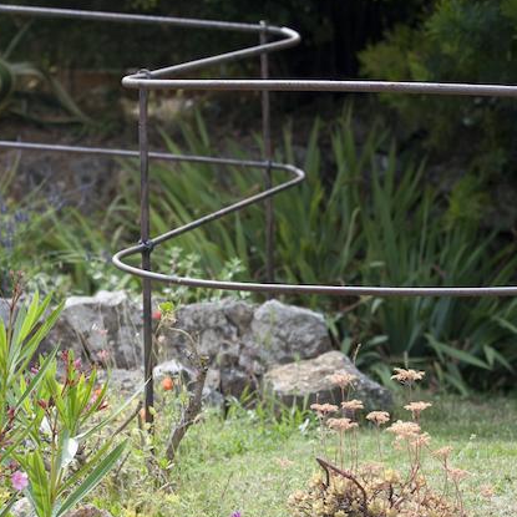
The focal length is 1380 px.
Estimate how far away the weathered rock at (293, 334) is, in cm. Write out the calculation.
Endpoints: (245, 339), (331, 339)
Physical size ~ 34.1 cm
Size in the image = 331 - 245 = 86 px
Distance = focal length * physical size / size in the image = 1380 * 34.1 / 86 = 547.2 cm
